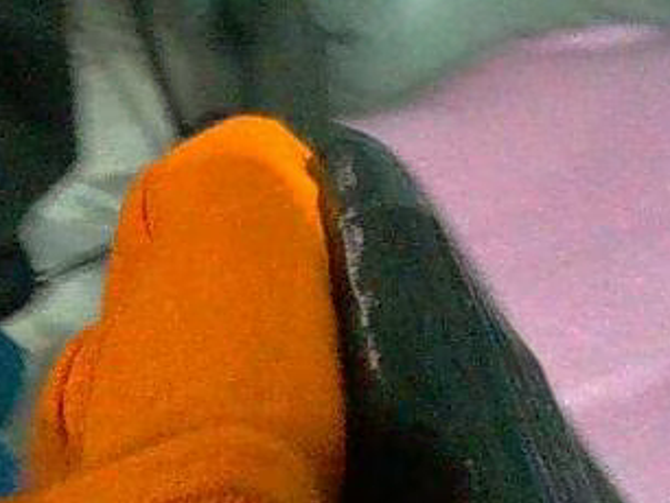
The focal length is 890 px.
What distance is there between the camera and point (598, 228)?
55.7 centimetres

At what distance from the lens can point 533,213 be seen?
1.838 feet

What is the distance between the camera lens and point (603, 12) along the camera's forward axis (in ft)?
2.324

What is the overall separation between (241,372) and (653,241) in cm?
53.0

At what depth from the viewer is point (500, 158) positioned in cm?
58.6

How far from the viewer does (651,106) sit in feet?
2.091

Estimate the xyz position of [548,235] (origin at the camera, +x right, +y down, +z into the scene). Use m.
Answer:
(0.125, -0.011, 0.551)

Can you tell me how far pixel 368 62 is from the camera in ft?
2.149

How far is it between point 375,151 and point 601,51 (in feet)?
2.108

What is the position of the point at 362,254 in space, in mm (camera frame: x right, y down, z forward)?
(2, 0, 73)

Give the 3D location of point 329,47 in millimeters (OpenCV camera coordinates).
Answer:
(-5, -157, 675)

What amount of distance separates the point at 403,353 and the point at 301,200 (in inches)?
0.76

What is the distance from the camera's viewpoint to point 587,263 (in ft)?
1.772

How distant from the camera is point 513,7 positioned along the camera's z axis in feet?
2.210

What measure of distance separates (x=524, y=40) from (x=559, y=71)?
0.046m

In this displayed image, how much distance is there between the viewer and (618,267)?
21.33 inches

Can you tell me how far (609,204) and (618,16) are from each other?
8.63 inches

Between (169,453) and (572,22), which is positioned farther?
(572,22)

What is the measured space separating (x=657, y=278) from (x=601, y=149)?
104 mm
